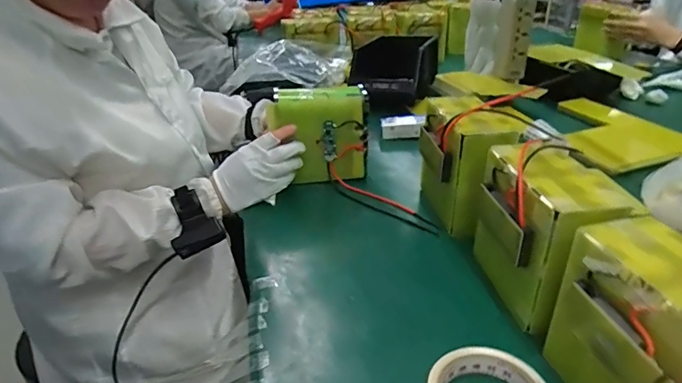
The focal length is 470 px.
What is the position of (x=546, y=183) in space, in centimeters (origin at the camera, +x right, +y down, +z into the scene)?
(19.1, -0.7, 43.4)

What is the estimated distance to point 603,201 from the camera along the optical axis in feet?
1.353

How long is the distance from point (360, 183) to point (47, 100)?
44.5cm

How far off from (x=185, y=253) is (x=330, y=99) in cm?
30.6

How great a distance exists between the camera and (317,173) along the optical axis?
2.441 feet

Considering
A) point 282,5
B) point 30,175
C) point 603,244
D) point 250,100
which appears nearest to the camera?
point 603,244

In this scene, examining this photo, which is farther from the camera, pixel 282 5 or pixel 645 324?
pixel 282 5

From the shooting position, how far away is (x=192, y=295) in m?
0.738

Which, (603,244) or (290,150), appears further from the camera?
(290,150)

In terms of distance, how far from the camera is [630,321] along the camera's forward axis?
31.9cm

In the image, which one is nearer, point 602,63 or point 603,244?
point 603,244

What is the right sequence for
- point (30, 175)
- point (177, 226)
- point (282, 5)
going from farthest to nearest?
1. point (282, 5)
2. point (177, 226)
3. point (30, 175)

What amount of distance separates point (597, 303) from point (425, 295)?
0.633ft

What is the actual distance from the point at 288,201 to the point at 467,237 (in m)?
0.273

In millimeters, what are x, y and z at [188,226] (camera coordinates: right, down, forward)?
(-210, 48, 645)

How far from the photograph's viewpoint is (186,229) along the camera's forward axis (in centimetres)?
64.3

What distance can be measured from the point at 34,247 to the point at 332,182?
1.336 feet

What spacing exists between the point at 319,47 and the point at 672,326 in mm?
1064

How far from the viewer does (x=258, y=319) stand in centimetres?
48.2

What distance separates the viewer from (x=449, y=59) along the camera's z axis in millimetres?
1438

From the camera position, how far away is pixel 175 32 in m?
1.508

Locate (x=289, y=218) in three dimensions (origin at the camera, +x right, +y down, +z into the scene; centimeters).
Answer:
(-7.6, 4.1, 69.1)

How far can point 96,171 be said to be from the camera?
589 millimetres
